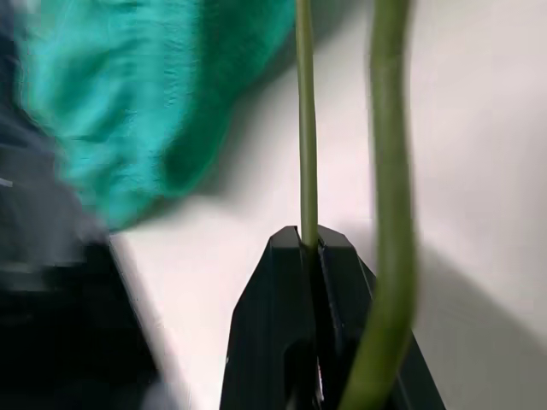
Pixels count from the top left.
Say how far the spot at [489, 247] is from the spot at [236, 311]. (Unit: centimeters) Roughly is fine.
Best guess: 8 centimeters.
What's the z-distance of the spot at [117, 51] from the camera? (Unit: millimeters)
The spot at [117, 51] sits about 137 millimeters away.
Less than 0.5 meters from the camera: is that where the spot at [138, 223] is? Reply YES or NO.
YES
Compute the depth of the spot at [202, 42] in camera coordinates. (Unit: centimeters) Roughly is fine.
Looks like 12 centimeters.
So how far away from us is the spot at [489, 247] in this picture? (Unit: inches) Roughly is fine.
Depth: 4 inches.
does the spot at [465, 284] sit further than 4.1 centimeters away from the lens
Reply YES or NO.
YES
